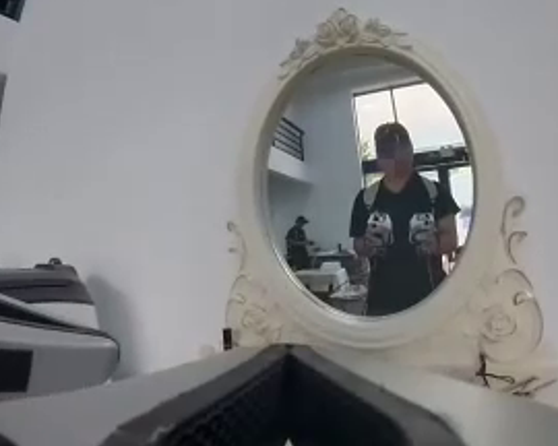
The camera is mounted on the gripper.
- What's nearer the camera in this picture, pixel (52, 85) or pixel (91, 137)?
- Pixel (91, 137)
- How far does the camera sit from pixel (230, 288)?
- Roughly 737 mm
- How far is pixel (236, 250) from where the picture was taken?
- Roughly 728 mm
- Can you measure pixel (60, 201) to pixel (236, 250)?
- Roughly 899 mm
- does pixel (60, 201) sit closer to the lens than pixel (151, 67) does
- No
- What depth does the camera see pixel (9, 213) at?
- Roughly 1448 mm
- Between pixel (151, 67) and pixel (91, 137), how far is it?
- Roughly 368 mm
